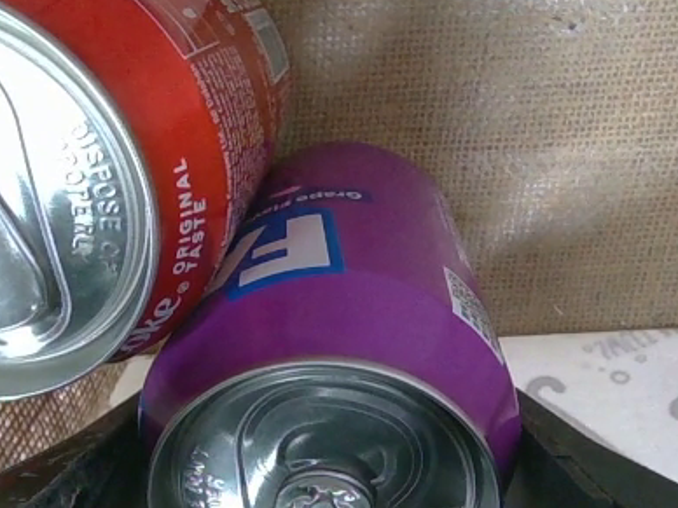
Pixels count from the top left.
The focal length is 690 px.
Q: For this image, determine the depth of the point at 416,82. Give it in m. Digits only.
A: 0.188
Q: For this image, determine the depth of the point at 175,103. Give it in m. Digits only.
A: 0.091
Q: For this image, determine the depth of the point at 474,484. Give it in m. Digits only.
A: 0.100
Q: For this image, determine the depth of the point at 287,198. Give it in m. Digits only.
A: 0.137
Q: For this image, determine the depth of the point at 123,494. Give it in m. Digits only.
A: 0.101
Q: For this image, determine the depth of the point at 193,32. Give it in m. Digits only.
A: 0.104
